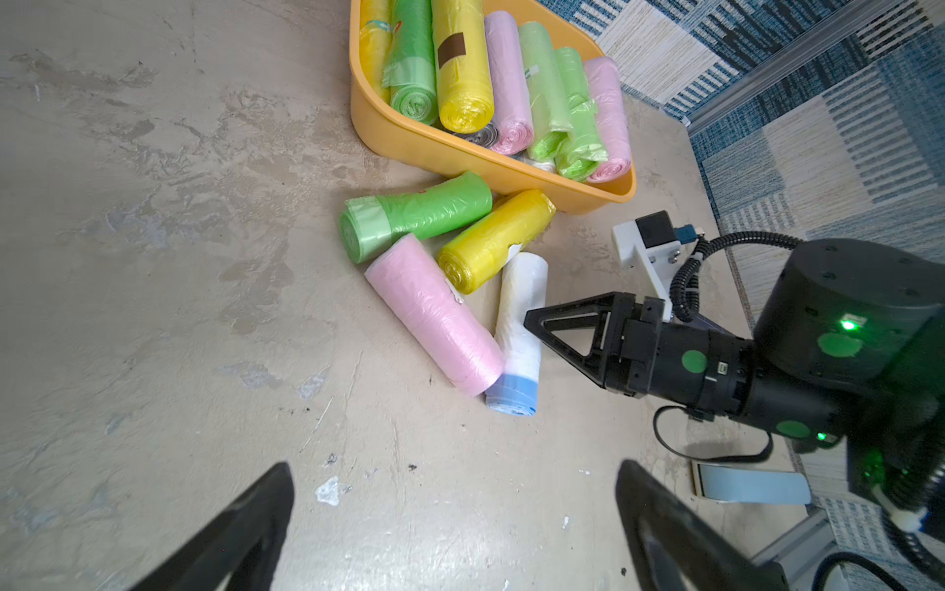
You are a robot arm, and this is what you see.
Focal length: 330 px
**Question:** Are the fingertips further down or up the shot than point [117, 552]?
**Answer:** up

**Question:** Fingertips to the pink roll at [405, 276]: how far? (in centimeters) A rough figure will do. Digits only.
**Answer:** 18

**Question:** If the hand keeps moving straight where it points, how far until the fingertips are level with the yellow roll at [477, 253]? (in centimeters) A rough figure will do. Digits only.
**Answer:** 22

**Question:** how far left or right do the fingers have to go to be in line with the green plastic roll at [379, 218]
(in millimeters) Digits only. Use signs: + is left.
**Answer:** +62

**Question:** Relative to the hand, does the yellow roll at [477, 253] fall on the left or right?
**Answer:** right

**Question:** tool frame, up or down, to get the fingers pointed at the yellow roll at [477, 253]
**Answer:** down

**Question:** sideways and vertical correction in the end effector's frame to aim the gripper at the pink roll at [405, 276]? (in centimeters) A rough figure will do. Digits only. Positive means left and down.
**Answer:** [+4, +2]

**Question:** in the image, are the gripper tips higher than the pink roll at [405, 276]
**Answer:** no

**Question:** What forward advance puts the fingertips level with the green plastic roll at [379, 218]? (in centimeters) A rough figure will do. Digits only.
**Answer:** 20

